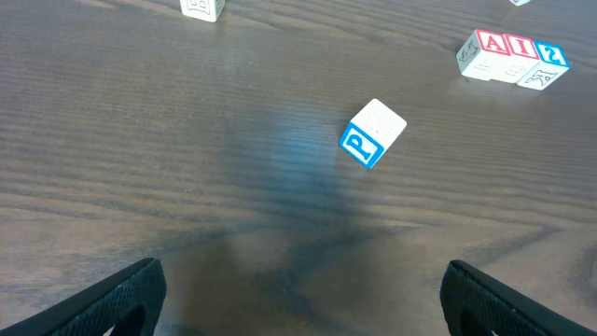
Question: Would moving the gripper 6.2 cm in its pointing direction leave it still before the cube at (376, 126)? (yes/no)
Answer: yes

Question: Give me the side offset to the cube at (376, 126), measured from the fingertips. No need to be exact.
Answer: 5 cm right

